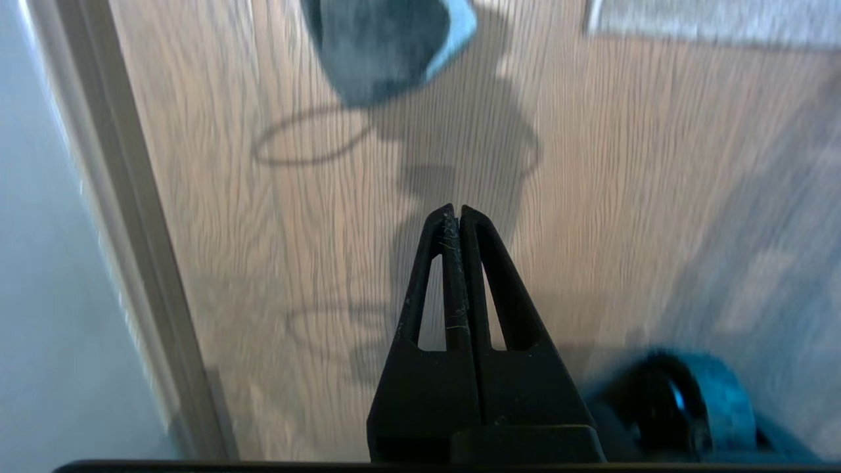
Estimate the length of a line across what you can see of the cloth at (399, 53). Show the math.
Actual size ~ 12.0 cm
Edge pixels: (317, 53), (458, 53)
Size in pixels = 458 - 317 = 141 px
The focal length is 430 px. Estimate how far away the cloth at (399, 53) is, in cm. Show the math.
Distance = focal length * actual size / size in pixels = 430 * 12.0 / 141 = 36.6 cm
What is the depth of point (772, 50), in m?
0.381
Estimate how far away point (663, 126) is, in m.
0.415
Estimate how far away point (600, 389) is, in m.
0.593
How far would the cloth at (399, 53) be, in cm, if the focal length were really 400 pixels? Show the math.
Distance = focal length * actual size / size in pixels = 400 * 12.0 / 141 = 34.0 cm
